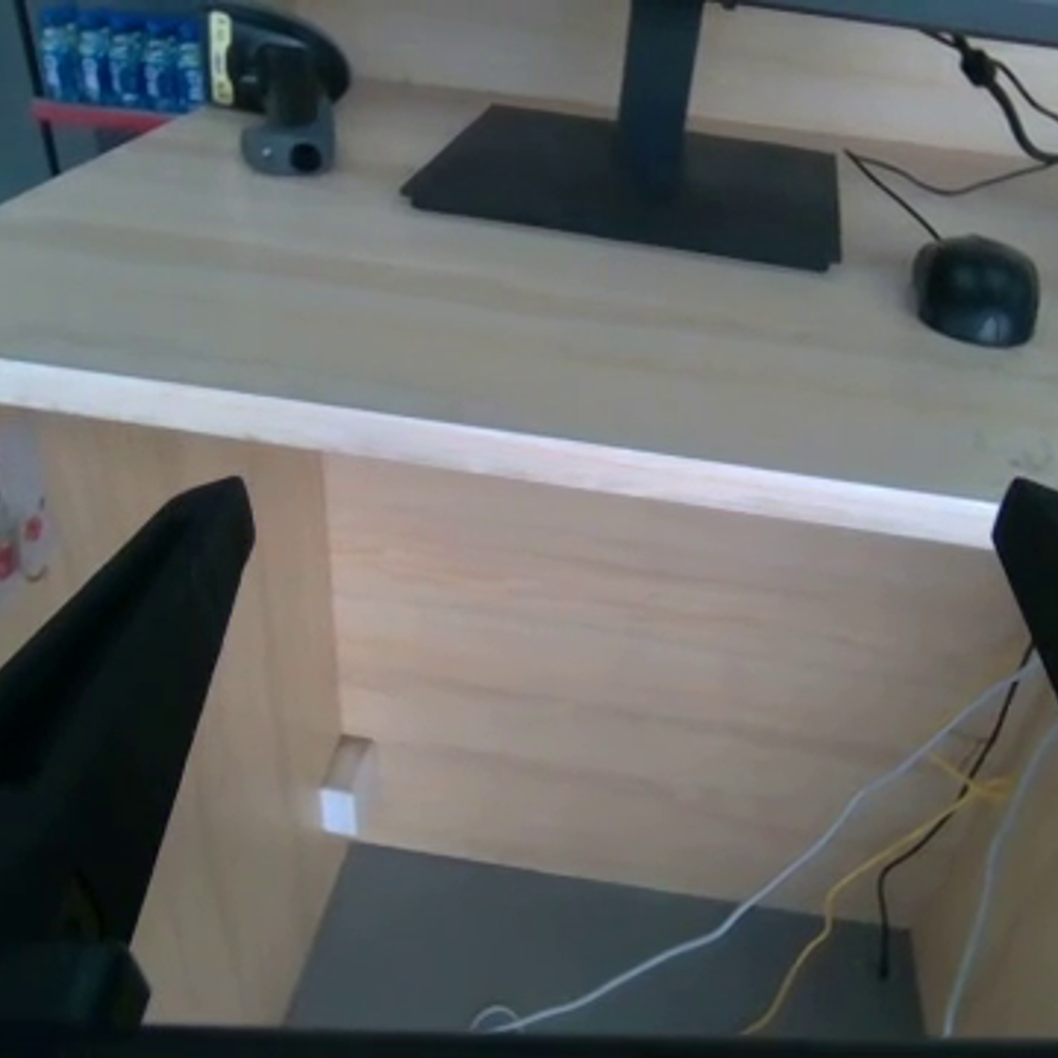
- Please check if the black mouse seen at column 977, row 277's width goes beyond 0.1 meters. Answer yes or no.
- No.
